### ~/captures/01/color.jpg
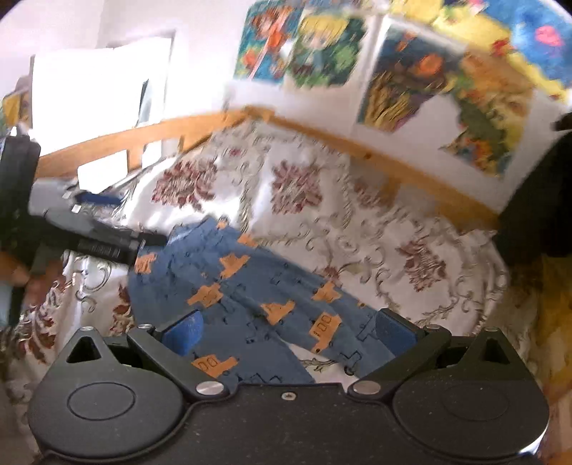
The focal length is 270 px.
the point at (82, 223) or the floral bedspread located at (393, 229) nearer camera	The point at (82, 223).
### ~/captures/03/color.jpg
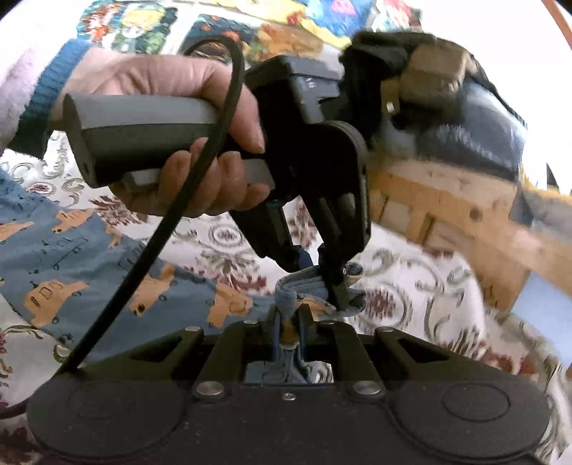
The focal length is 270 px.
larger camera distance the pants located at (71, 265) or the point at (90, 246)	The point at (90, 246).
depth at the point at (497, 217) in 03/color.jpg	36 cm.
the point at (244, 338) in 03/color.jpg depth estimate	8 cm.
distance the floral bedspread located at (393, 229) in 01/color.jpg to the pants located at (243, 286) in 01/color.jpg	39 cm.
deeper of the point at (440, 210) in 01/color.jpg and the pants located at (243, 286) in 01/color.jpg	The point at (440, 210) in 01/color.jpg.
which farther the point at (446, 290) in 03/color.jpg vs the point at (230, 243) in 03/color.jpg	The point at (230, 243) in 03/color.jpg.
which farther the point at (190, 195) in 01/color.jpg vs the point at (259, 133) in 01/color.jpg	The point at (259, 133) in 01/color.jpg.
